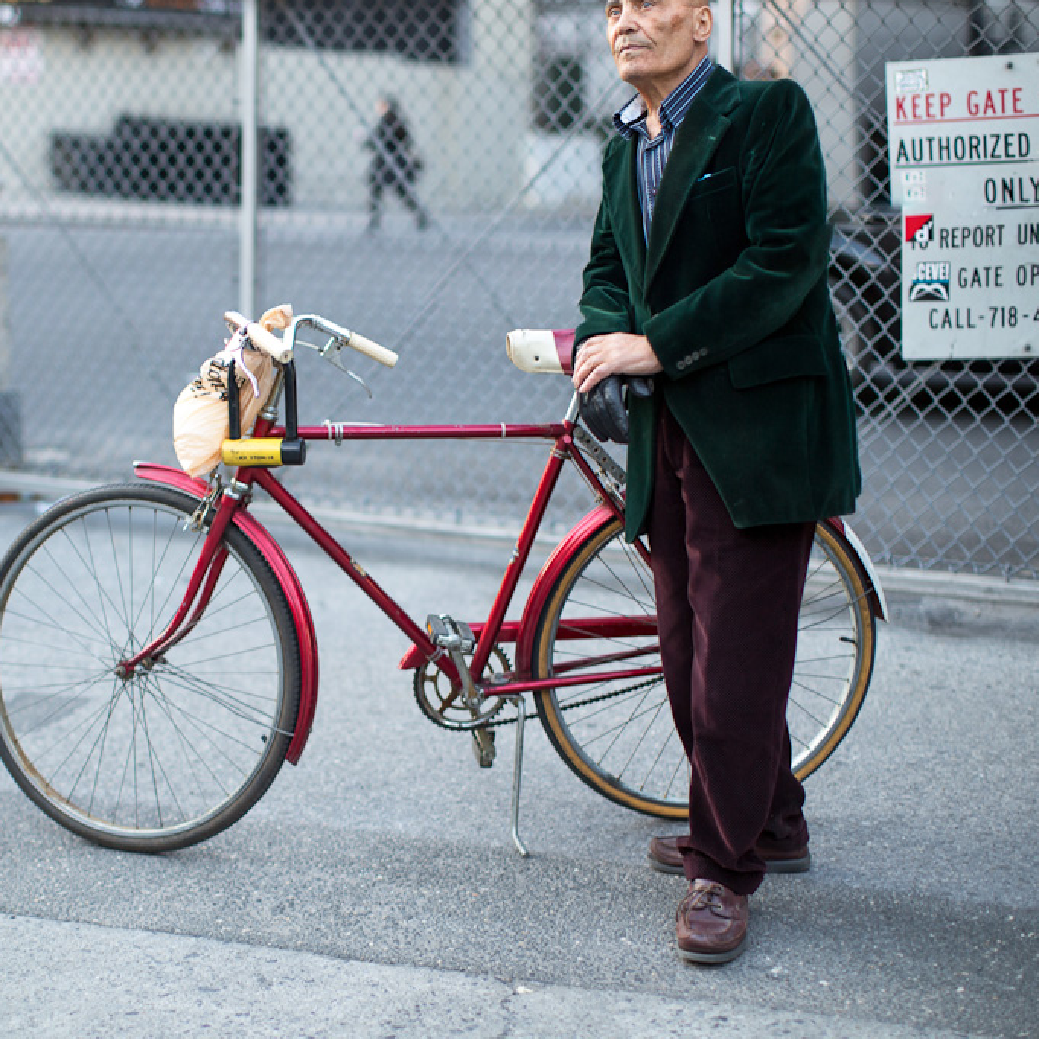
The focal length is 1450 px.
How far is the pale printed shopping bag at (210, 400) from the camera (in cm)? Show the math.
Endpoints: (292, 312), (179, 462)
Actual span ≈ 41.9 cm
Span in the image = √((292 − 179)² + (462 − 312)²) = 188 px
Distance = focal length × actual span / span in the image = 1450 × 41.9 / 188 = 323.2 cm
